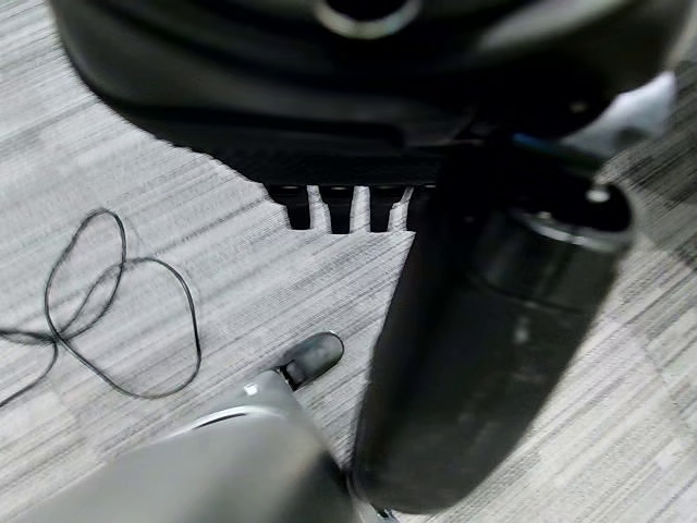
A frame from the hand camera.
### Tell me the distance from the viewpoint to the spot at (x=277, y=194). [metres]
Its depth is about 0.110 m.

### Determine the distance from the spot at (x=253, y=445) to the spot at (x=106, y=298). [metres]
roughly 0.548 m

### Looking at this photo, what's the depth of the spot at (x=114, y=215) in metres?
The camera is 0.571 m from the spot at (x=114, y=215).

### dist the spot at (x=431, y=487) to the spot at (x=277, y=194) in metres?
~0.093 m

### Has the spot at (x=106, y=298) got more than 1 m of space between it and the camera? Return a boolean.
False

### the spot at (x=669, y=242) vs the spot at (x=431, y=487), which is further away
The farther one is the spot at (x=669, y=242).

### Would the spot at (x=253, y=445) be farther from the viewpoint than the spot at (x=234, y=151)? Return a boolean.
True

